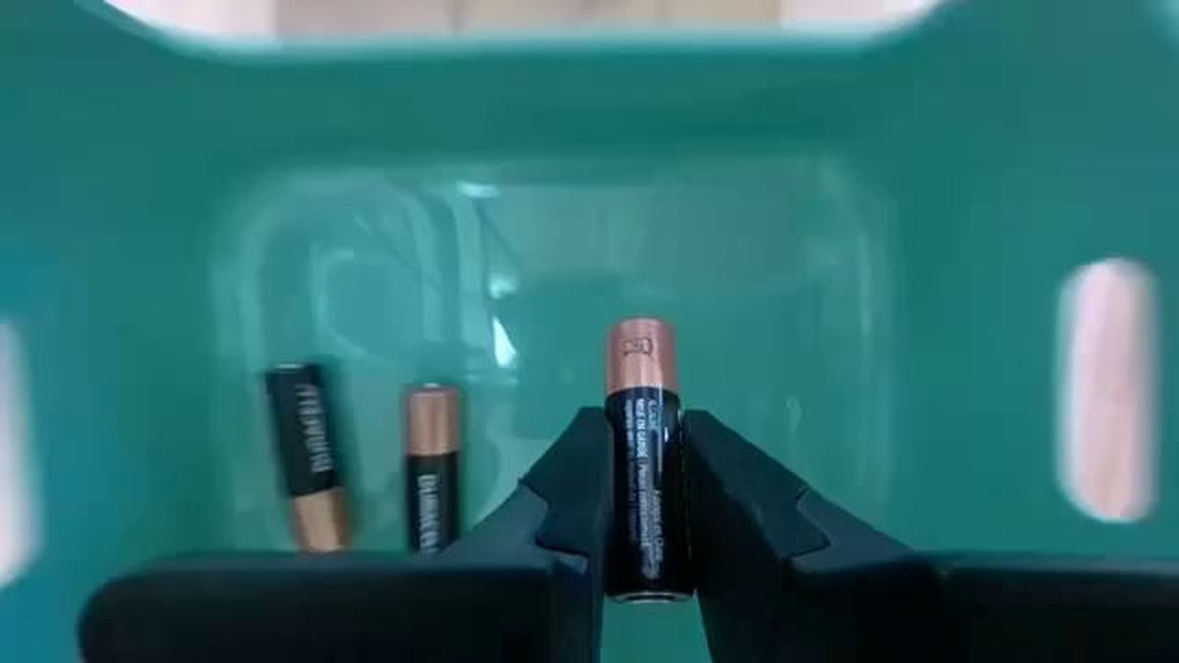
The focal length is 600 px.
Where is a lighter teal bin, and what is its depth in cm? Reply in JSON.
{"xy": [402, 209], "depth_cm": 15.6}
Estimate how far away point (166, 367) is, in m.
0.13
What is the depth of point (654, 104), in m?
0.14
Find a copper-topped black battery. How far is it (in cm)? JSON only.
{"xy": [649, 560], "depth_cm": 8.4}
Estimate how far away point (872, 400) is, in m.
0.17
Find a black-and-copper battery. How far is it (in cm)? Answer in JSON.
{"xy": [297, 387], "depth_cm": 14.6}
